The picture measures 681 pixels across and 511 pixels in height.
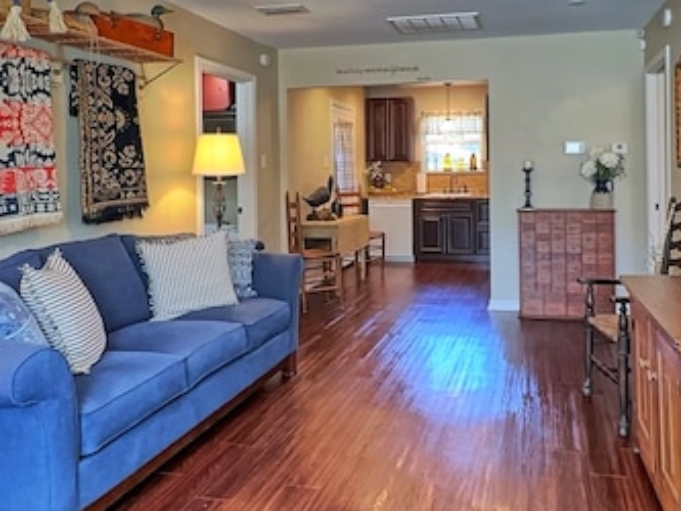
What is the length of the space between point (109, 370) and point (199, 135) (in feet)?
8.13

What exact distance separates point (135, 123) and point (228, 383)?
5.81 feet

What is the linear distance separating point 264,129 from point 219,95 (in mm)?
726

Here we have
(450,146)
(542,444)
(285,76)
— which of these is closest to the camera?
(542,444)

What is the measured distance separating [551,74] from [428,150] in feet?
12.6

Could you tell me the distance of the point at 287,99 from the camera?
21.3 feet

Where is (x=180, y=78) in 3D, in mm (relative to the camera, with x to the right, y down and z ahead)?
(-1118, -1267, 4692)

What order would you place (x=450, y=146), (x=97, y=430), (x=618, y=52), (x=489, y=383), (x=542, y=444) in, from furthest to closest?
(x=450, y=146)
(x=618, y=52)
(x=489, y=383)
(x=542, y=444)
(x=97, y=430)

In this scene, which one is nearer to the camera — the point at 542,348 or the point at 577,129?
the point at 542,348

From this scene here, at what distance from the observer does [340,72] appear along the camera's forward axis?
6.17 m

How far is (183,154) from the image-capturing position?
4.74 meters

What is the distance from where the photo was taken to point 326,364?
4464 mm

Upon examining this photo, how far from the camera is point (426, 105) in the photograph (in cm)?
916

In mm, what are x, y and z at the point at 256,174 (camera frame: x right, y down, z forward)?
(-730, -739, 5935)

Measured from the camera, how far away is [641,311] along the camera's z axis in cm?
258

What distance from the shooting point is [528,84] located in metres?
5.60

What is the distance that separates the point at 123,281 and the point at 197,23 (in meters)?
2.25

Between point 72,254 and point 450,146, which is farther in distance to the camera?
point 450,146

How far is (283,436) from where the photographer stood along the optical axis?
11.0 ft

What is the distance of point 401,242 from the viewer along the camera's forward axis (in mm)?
8923

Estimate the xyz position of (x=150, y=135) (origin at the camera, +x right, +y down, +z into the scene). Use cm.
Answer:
(-122, -80, 438)

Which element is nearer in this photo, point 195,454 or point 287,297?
point 195,454

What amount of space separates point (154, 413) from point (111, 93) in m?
2.00
